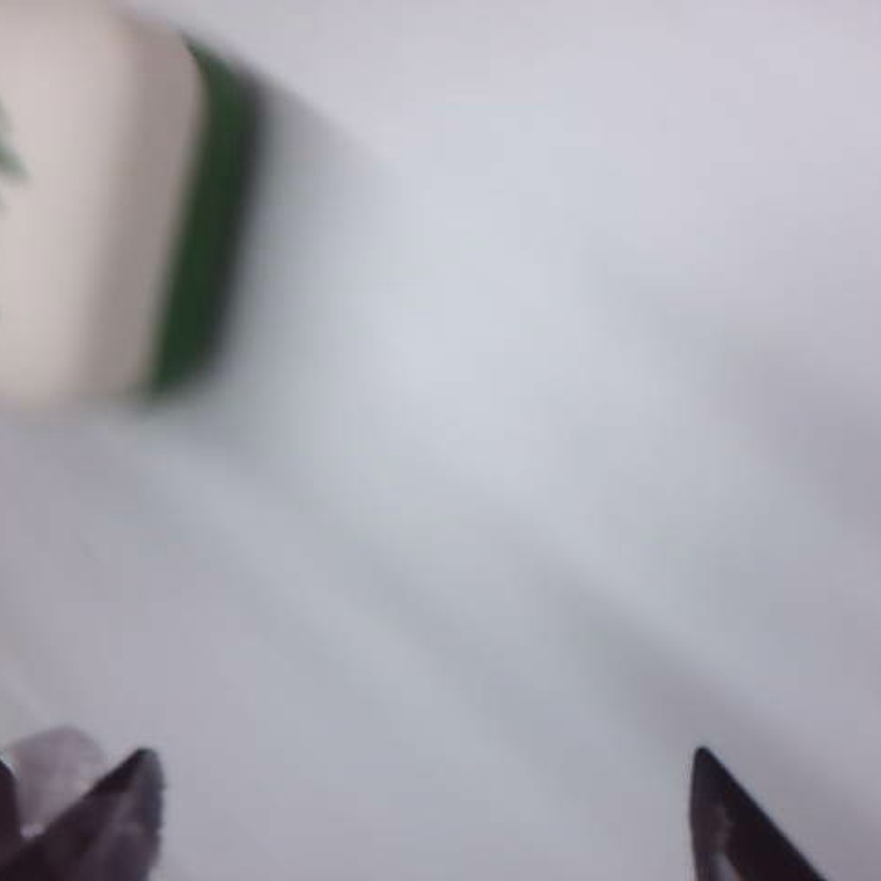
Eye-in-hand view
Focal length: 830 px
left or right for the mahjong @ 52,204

left

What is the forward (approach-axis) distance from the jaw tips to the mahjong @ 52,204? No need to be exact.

12 centimetres

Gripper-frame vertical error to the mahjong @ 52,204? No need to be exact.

up: 3 centimetres

